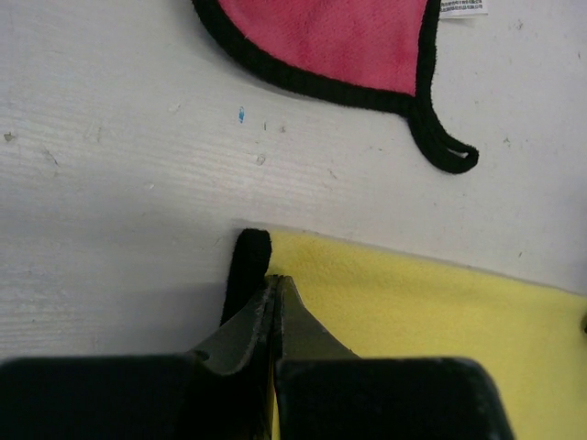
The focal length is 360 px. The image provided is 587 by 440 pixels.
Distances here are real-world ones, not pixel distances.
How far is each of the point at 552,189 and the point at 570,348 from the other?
4.49 inches

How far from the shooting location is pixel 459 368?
3.4cm

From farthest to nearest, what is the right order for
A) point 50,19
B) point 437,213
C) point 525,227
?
point 525,227
point 437,213
point 50,19

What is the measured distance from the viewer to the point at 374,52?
0.158 metres

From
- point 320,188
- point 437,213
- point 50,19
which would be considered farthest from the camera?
point 437,213

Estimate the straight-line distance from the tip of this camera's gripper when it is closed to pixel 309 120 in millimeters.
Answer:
71

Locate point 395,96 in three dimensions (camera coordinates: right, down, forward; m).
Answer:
(0.045, -0.060, 0.168)

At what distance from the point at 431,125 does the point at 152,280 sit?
0.476 feet

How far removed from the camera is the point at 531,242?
22.3cm

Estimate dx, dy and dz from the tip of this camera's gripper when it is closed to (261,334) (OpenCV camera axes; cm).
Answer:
(-0.1, 0.3, -6.0)

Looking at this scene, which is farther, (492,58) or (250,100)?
(492,58)

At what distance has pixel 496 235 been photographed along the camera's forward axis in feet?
0.686

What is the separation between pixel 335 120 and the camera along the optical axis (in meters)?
0.161

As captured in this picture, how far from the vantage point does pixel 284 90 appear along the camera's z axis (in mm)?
149

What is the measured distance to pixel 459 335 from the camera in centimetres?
20.2

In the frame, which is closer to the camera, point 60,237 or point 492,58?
point 60,237

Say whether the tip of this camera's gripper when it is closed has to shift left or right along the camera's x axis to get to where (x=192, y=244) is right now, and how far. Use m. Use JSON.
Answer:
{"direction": "left", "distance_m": 0.034}

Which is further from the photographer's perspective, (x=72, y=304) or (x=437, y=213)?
(x=437, y=213)

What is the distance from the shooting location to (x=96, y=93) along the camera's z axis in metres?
0.123

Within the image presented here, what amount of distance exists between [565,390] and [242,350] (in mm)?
277

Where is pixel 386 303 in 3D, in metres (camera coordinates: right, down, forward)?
(0.044, 0.040, 0.179)

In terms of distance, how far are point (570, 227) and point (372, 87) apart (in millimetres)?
181

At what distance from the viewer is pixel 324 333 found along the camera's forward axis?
0.289ft

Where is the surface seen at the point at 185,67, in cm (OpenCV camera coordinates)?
(-4.3, -5.9, 13.4)

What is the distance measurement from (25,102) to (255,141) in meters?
0.078

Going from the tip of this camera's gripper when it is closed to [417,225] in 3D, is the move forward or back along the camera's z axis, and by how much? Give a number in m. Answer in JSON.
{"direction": "forward", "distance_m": 0.036}

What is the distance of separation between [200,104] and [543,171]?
0.693ft
